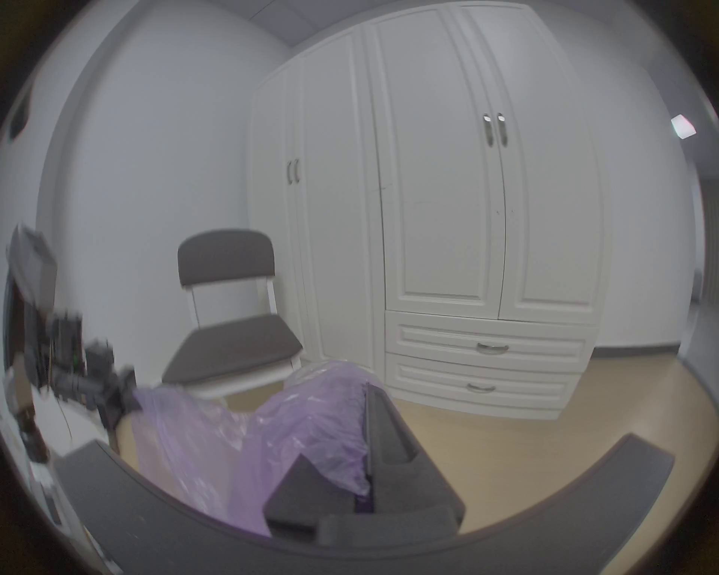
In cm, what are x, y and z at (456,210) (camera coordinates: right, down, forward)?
(29.9, -24.1, 54.0)

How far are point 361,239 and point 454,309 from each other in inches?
16.22

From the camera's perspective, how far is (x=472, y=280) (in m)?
0.567

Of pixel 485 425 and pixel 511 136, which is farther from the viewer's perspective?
pixel 485 425

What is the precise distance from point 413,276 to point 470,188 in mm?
338

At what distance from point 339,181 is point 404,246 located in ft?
1.175

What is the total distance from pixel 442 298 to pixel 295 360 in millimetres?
503

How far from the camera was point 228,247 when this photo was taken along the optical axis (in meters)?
0.661

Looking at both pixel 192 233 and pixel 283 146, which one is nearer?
pixel 283 146

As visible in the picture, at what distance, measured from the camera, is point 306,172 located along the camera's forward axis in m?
0.744

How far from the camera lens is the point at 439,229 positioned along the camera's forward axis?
57.8 centimetres

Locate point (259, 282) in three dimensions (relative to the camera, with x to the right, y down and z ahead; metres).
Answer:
(-0.580, -0.033, 1.052)

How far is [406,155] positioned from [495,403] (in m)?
0.975

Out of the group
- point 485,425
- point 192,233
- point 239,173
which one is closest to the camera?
point 485,425

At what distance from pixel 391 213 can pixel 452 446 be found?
0.865 metres

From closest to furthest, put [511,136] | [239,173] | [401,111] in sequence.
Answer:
[511,136], [401,111], [239,173]

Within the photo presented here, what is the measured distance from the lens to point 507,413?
58.6 cm

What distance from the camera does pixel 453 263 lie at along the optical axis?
1.912 ft

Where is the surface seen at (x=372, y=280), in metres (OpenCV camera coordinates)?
(0.050, -0.030, 0.726)

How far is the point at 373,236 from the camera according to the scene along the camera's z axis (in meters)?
0.684

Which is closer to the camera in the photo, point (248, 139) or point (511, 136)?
point (511, 136)

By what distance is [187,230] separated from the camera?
2.705ft

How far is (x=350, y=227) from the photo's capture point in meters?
0.716
